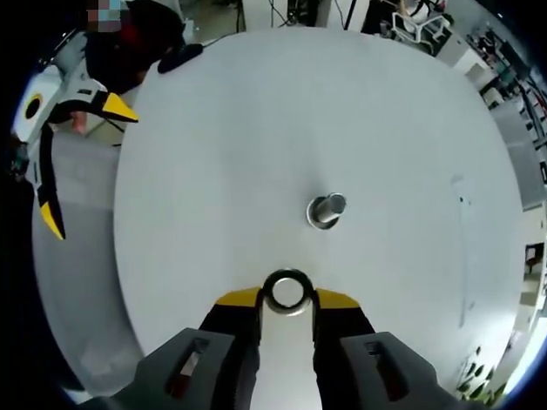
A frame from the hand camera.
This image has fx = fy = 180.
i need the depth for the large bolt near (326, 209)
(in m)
0.147 metres
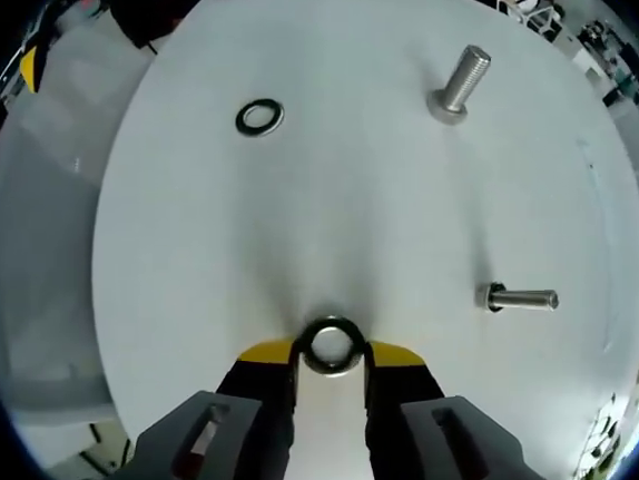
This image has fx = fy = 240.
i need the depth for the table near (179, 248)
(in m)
0.133 metres
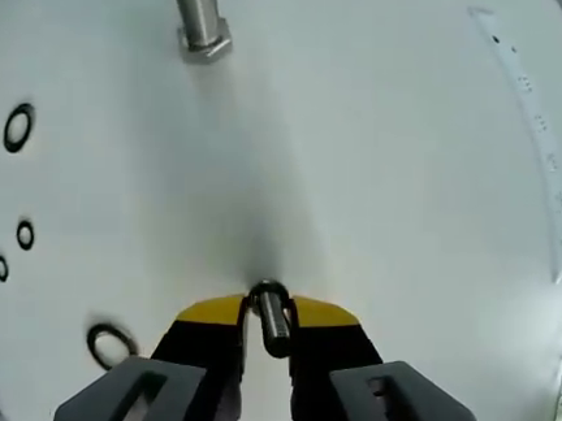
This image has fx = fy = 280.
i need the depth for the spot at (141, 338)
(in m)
0.126 metres
